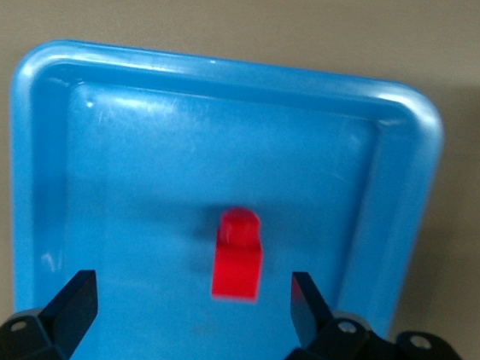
Sanity check: how long is the red block really, in inches? Tell me briefly.
Answer: My estimate is 2.4 inches.
Measure the width of the red block from the image. Measure in inches. Tell me briefly.
Answer: 1.2 inches or so.
How far is the red block from me, looking through this camera, in inches? Tell me briefly.
Answer: The red block sits about 8.2 inches away.
